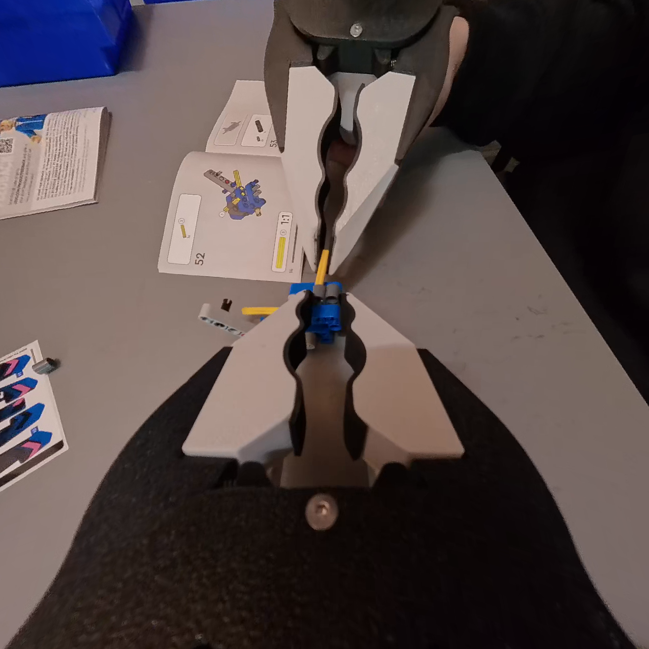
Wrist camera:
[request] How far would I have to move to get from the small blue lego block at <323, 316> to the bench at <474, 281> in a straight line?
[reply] About 118 millimetres.
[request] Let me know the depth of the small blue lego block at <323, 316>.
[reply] It's about 144 millimetres away.
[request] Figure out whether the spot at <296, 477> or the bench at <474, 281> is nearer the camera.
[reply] The spot at <296, 477> is closest.
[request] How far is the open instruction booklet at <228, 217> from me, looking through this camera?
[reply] 203 millimetres or so.
